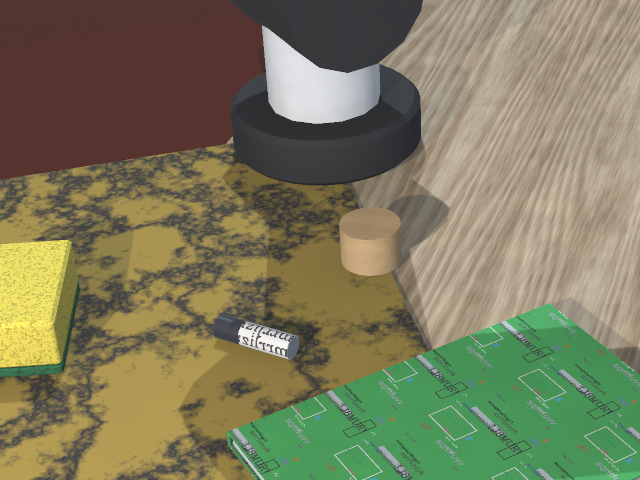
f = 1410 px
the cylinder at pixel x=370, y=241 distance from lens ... 85.6 centimeters.
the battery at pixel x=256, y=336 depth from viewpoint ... 80.3 centimeters.
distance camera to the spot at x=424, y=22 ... 118.7 centimeters.
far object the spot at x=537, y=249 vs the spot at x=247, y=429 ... The spot at x=537, y=249.
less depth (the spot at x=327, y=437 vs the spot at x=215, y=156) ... The spot at x=327, y=437.
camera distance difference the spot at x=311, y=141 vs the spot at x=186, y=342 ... 12.4 centimeters.
